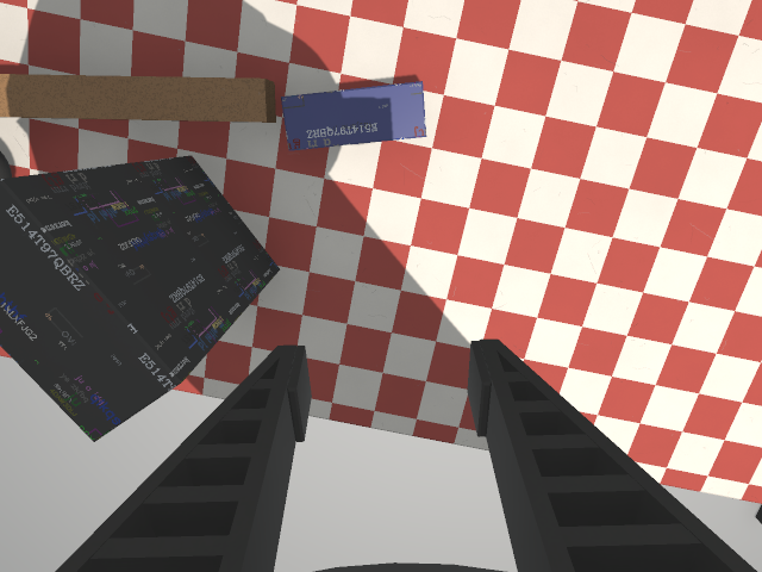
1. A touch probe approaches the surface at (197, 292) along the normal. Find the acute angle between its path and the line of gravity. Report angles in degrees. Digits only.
90
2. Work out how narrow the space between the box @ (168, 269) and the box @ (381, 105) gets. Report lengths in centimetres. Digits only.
4.9
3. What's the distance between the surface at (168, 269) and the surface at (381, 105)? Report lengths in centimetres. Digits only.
13.6
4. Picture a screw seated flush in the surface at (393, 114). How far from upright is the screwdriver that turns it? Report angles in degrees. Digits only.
0
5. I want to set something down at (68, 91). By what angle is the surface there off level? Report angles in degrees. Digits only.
0
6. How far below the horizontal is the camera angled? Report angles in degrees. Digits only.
73
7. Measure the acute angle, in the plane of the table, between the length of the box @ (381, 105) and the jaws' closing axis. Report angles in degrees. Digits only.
4
